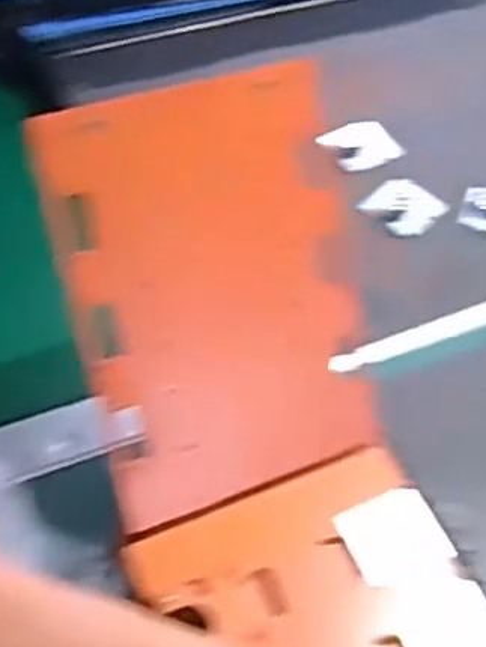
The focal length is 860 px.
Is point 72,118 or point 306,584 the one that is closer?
point 72,118

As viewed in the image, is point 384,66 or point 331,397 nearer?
point 331,397

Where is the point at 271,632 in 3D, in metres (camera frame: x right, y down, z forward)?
(0.015, 0.165, 0.477)

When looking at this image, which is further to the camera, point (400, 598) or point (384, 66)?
point (384, 66)

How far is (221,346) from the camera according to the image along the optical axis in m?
0.500

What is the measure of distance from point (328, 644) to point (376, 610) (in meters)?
0.035

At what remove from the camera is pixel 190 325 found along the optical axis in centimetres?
48.9

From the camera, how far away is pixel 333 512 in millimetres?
520

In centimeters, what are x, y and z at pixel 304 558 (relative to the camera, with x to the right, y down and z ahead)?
(3.5, 13.4, 50.6)

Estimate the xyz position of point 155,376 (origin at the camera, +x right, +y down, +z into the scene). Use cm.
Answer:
(-4.9, 2.9, 48.4)

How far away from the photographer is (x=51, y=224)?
42.7cm

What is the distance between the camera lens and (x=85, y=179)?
43.2cm

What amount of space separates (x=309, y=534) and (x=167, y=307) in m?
0.158

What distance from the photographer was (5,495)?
50.0cm

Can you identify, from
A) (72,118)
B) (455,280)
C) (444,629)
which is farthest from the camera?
(455,280)

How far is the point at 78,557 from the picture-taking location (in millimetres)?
491

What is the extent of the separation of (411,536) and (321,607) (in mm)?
68

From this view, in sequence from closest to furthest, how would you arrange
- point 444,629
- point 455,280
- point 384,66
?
point 444,629, point 455,280, point 384,66

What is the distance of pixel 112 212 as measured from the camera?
448mm

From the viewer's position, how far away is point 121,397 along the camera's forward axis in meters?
0.475

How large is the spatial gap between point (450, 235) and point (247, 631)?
36.1 cm

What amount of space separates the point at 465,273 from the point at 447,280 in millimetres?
22

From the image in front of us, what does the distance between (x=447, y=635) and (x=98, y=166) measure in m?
0.316
